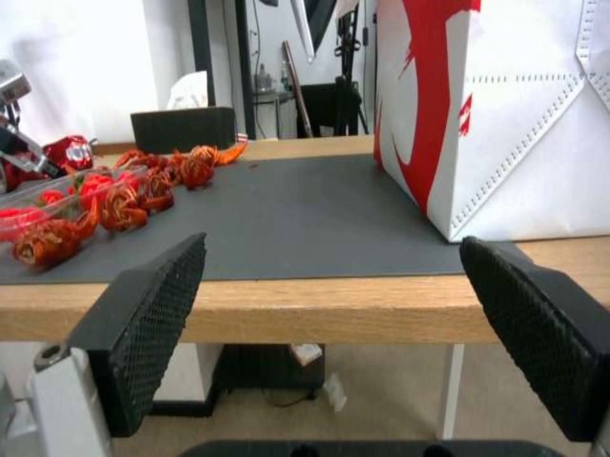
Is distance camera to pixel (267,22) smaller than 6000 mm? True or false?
true
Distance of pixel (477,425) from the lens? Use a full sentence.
Pixel (477,425) is at a depth of 997 mm.
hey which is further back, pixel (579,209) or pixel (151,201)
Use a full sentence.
Checking pixel (579,209) against pixel (151,201), the farther from the camera turns out to be pixel (151,201).
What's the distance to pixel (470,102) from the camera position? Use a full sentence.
The distance between the lens and pixel (470,102) is 217 mm.
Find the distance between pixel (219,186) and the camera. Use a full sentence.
The distance between the lens and pixel (219,186) is 452 mm.
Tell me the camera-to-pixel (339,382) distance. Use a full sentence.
Pixel (339,382) lies at roughly 1180 mm from the camera.
